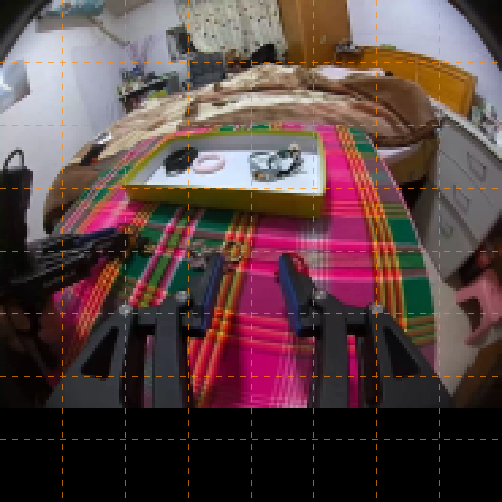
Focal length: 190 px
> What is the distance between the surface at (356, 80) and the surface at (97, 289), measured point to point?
113.9 cm.
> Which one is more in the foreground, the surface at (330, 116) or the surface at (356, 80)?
The surface at (330, 116).
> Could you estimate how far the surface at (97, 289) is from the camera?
15.7 cm.
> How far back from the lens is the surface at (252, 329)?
12.5 cm.
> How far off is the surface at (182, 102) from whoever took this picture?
94.2 cm.
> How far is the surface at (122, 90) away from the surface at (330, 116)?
257.3 cm.
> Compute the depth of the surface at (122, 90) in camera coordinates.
174.0 cm.
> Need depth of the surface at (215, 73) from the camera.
196.7 cm.
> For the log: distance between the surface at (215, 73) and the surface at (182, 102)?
150.2 cm.
